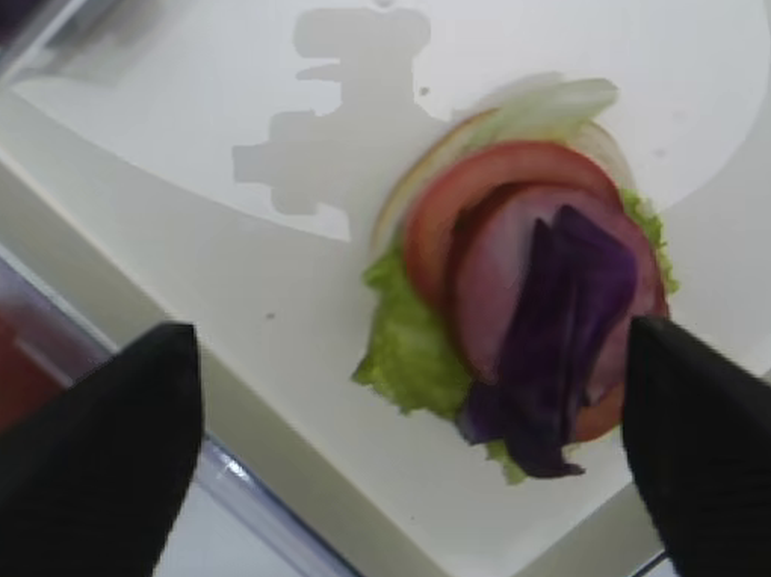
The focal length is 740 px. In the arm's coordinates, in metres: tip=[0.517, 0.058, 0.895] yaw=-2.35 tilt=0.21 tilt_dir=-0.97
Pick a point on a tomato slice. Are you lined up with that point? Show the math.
Tomato slice: at (445, 215)
Where the gripper would land: (397, 255)
Error right in the image ≈ 0.013 m
Error up in the image ≈ 0.011 m
Image right, in the arm's axes = (cos(yaw), sin(yaw)) = (cos(-2.35), sin(-2.35)) = (-0.703, -0.711)
Image up, in the arm's axes = (-sin(yaw), cos(yaw)) = (0.711, -0.703)
Move = error right * image right + error up * image up = 0.013 * (-0.703, -0.711) + 0.011 * (0.711, -0.703) = (-0.001, -0.017) m
Target = tip + move = (0.517, 0.058) + (-0.001, -0.017) = (0.516, 0.041) m
Distance to move = sqrt((-0.001)^2 + (-0.017)^2) = 0.017 m
Lined up (within 0.02 m)? 0.017 < 0.02, so yes
